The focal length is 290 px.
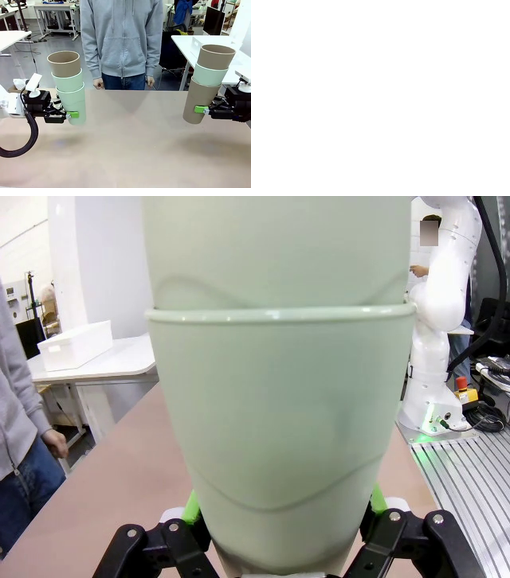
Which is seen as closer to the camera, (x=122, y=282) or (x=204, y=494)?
(x=204, y=494)

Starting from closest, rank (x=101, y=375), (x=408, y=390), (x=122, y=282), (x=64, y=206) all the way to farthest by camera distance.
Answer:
(x=408, y=390) → (x=101, y=375) → (x=64, y=206) → (x=122, y=282)

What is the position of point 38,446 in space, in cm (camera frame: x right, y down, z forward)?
(-50.4, 12.6, 53.1)

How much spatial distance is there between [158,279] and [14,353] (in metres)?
0.671

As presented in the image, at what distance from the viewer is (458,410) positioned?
676mm

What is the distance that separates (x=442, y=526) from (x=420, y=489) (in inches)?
13.42

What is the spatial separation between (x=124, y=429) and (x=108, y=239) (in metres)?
1.878

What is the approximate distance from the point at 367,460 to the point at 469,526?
55.4 cm

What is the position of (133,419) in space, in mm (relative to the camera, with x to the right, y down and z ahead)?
(-284, 63, 632)

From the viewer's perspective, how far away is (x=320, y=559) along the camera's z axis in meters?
0.094

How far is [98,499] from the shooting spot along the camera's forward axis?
38.9cm

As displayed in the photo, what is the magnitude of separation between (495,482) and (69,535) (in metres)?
0.837

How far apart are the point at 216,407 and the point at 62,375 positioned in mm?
1304

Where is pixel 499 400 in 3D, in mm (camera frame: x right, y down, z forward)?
(873, 28, 770)

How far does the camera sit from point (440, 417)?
2.212ft

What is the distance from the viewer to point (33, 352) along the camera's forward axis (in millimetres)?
1803

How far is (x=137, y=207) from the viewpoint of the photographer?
2086 mm

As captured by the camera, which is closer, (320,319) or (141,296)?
(320,319)

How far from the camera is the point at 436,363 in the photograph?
63.6cm

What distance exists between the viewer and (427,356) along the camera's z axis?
25.23 inches

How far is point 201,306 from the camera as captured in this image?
0.190 ft

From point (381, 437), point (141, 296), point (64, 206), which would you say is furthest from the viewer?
point (141, 296)

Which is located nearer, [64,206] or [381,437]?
[381,437]
